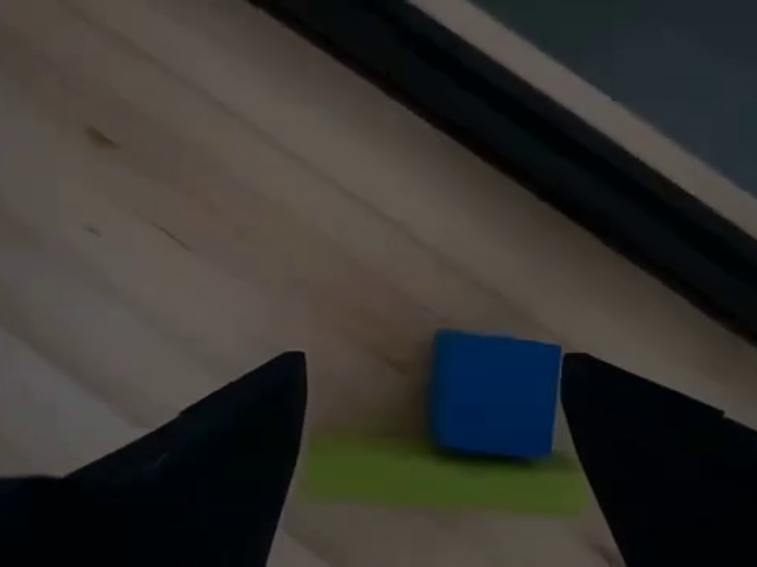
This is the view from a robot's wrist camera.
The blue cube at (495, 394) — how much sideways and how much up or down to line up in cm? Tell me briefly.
1.6 cm right and 1.5 cm down in the gripper's frame.
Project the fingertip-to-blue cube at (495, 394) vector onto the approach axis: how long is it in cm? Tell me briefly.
1.6 cm more.
